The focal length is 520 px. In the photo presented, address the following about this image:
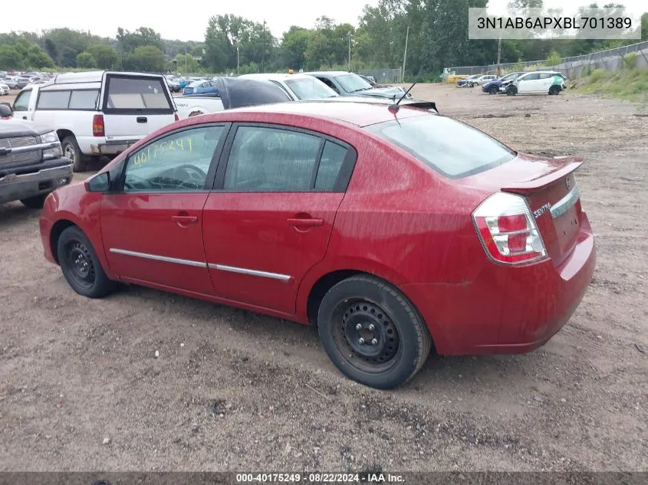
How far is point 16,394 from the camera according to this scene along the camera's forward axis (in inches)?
126

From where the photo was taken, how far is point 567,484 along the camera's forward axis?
2.39 meters

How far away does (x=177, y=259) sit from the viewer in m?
3.81

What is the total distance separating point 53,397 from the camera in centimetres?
317

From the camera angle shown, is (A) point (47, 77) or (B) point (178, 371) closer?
(B) point (178, 371)

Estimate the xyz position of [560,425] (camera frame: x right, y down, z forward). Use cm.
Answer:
(126, 97, 278)

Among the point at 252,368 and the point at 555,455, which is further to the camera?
the point at 252,368

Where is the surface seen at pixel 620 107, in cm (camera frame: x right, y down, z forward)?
(1187, -541, 2098)

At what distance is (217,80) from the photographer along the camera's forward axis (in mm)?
10961

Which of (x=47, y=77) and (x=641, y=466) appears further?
(x=47, y=77)

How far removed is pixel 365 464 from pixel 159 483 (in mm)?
987

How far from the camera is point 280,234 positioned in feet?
10.5

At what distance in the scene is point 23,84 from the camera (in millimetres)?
55438

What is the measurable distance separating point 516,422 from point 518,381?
1.32 feet

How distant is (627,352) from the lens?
3.43m

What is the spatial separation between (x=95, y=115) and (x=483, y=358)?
8701 mm

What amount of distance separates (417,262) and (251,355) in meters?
1.46

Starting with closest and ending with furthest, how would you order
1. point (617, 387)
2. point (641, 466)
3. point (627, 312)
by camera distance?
point (641, 466), point (617, 387), point (627, 312)

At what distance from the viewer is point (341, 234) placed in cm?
296

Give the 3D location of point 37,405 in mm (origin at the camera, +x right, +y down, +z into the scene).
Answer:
(-1692, 966, 3096)

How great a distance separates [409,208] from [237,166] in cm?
130

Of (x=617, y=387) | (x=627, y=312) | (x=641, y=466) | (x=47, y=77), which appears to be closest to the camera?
(x=641, y=466)

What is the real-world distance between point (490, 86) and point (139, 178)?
128ft
